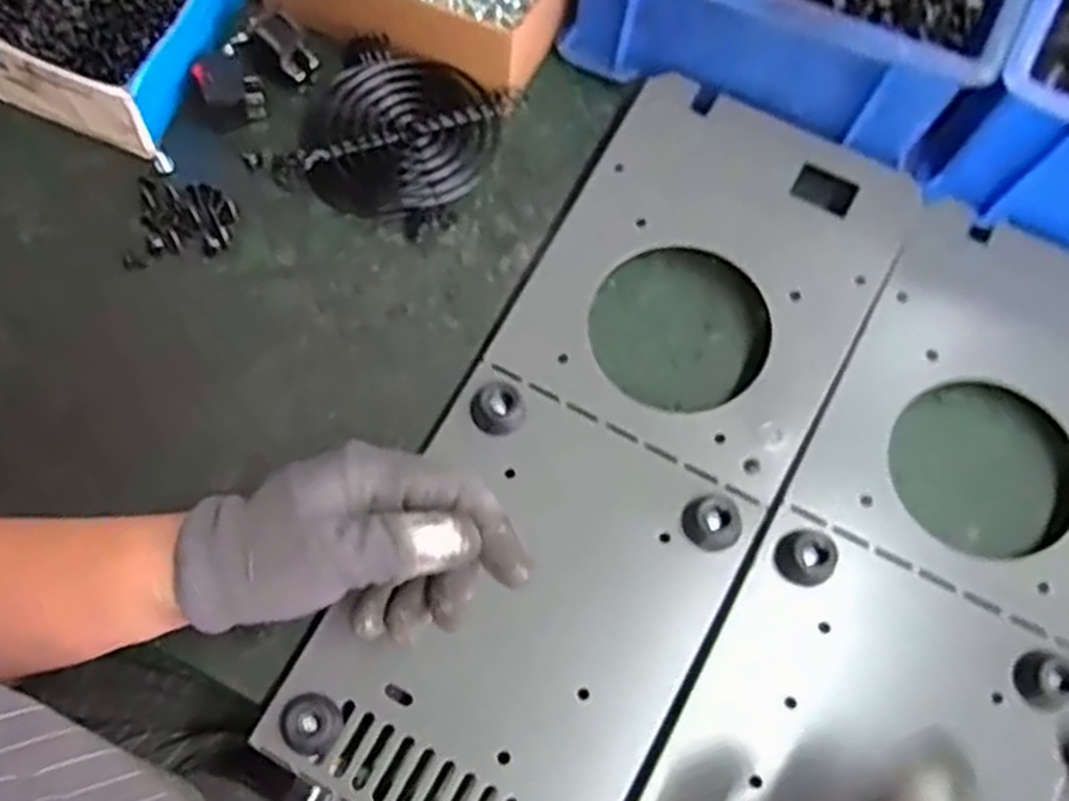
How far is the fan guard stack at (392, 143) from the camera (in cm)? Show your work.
Opposite edges: (315, 93), (477, 185)
Real span ≈ 9.8 cm
Span in the image = √((477 - 315)² + (185 - 93)²) = 186 px
Focal length ≈ 870 px
Depth = focal length × real span / span in the image = 870 × 9.8 / 186 = 45.8 cm
